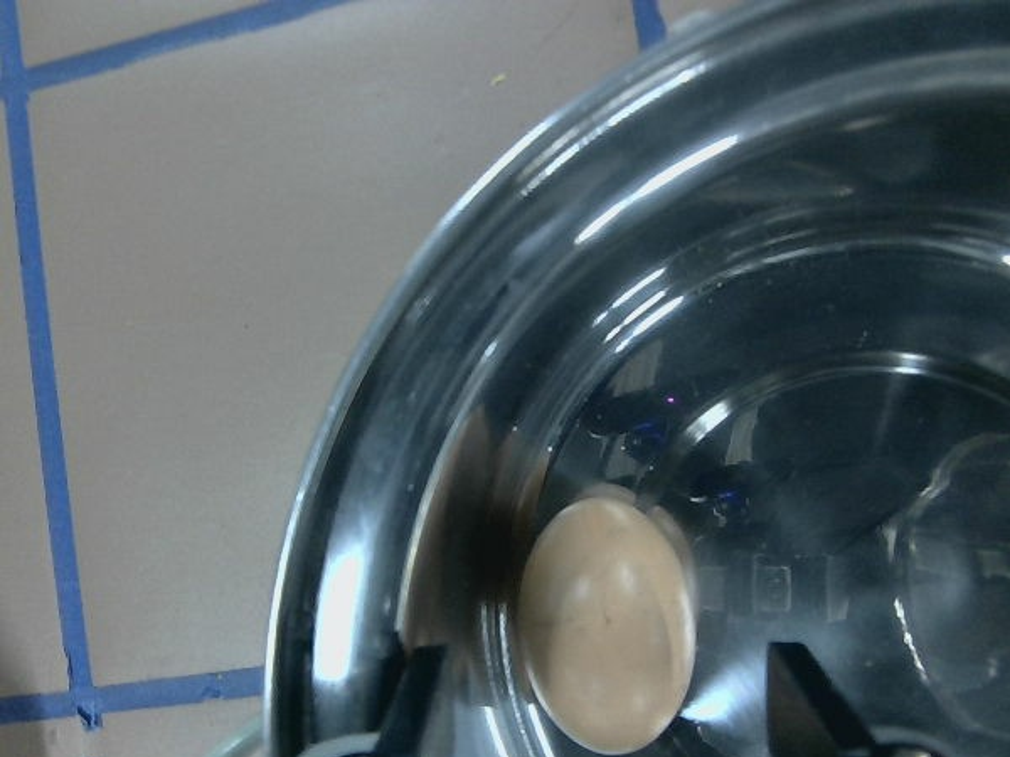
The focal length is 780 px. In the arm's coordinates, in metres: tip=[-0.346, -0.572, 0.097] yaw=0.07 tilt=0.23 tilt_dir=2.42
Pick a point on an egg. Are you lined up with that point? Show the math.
Egg: at (603, 606)
Spot straight below the gripper: (612, 657)
Error right in the image ~ -0.002 m
Error up in the image ~ 0.012 m
Image right, in the arm's axes = (cos(yaw), sin(yaw)) = (cos(0.07), sin(0.07)) = (0.998, 0.070)
Image up, in the arm's axes = (-sin(yaw), cos(yaw)) = (-0.070, 0.998)
Move = error right * image right + error up * image up = -0.002 * (0.998, 0.070) + 0.012 * (-0.070, 0.998) = (-0.003, 0.012) m
Goal = tip + move = (-0.346, -0.572) + (-0.003, 0.012) = (-0.349, -0.560) m
Distance to move = sqrt((-0.003)**2 + 0.012**2) = 0.012 m
Lined up (within 0.02 m)? 0.012 < 0.02, so yes
